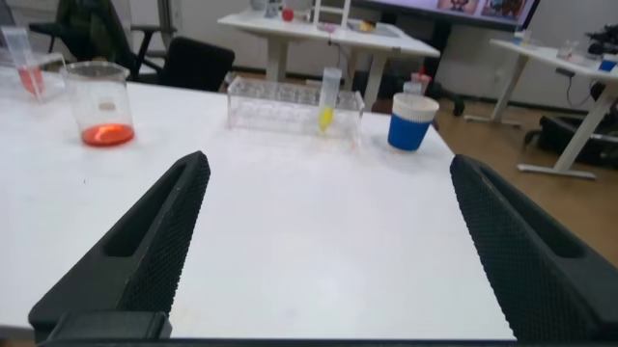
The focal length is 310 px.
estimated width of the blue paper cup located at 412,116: 2.5 inches
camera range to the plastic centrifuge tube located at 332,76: 20.7 inches
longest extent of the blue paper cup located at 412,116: 3.8 inches
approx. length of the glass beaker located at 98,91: 4.9 inches
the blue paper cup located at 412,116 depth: 20.9 inches
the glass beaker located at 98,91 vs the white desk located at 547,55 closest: the glass beaker
